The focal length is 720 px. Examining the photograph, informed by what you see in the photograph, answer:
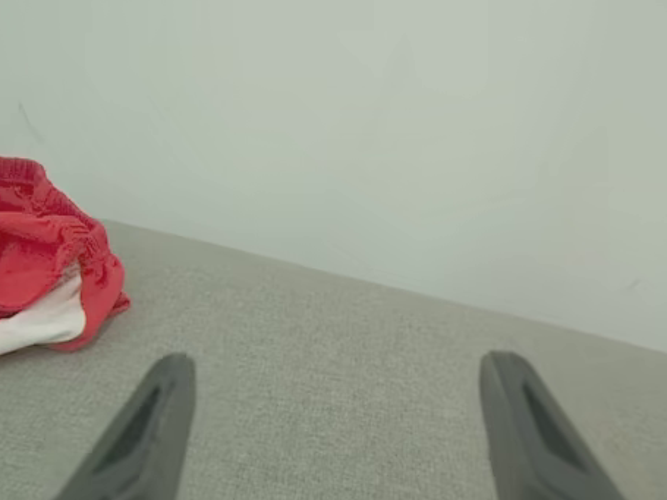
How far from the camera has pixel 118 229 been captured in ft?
1.717

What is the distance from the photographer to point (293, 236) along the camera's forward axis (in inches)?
26.92

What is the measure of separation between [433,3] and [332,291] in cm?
28.7

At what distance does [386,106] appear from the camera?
64.5 cm

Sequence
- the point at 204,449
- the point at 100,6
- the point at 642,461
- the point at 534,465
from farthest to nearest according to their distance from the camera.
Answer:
the point at 100,6, the point at 642,461, the point at 204,449, the point at 534,465

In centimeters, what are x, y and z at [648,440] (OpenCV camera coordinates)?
(16.8, 10.1, 36.5)

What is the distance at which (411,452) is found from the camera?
31.0 cm

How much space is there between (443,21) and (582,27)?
0.116 meters

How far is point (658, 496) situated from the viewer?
1.046 ft

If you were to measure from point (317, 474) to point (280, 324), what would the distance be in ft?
0.431

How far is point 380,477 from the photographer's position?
0.289 meters

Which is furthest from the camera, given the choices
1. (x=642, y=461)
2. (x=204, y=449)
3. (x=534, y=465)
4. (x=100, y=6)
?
(x=100, y=6)

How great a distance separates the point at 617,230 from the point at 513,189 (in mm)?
106

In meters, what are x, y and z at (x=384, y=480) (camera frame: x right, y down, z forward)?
(0.022, 0.096, 0.288)

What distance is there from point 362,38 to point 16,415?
45.4cm

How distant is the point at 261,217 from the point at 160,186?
0.098 metres

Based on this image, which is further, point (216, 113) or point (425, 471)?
point (216, 113)

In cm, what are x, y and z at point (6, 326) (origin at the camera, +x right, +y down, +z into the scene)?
(-14.3, 3.3, 30.8)

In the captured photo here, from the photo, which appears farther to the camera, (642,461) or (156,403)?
(642,461)

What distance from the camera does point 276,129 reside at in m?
0.656

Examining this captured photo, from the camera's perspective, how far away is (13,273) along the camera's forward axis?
333 mm

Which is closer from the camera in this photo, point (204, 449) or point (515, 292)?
point (204, 449)

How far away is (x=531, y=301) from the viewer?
690mm
